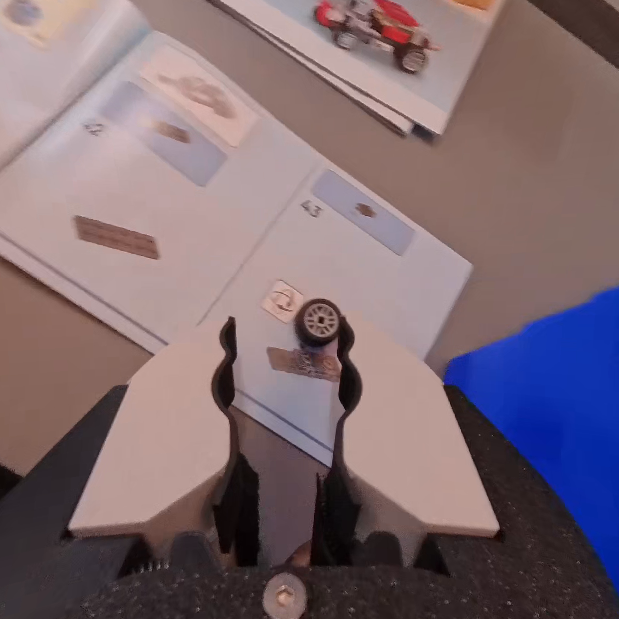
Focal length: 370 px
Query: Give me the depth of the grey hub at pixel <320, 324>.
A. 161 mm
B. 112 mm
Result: A. 161 mm
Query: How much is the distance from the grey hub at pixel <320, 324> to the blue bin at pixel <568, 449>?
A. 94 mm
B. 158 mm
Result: A. 94 mm
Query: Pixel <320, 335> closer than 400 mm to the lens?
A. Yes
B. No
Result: A. Yes
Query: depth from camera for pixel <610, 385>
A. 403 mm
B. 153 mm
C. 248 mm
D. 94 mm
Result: D. 94 mm
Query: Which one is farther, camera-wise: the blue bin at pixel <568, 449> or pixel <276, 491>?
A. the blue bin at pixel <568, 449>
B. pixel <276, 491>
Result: B. pixel <276, 491>
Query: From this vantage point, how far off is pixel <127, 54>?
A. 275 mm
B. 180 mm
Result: B. 180 mm
